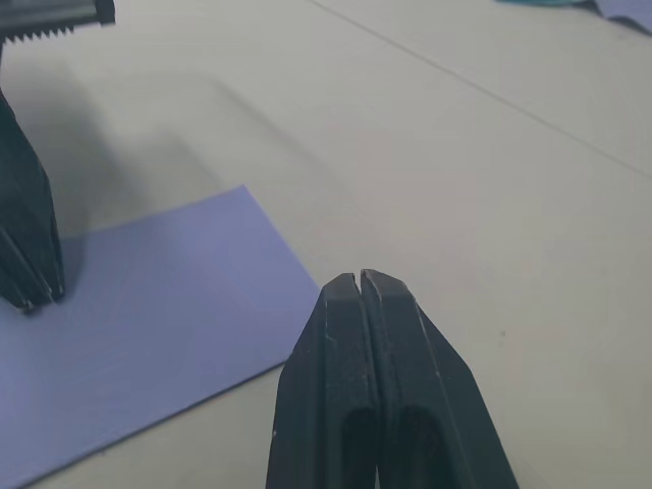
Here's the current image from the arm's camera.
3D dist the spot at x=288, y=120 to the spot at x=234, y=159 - 4.3 cm
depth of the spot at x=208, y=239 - 13.4 cm
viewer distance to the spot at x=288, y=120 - 19.9 cm
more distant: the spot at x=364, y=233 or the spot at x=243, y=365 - The spot at x=364, y=233
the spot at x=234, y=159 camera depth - 17.1 cm
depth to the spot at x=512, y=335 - 12.0 cm
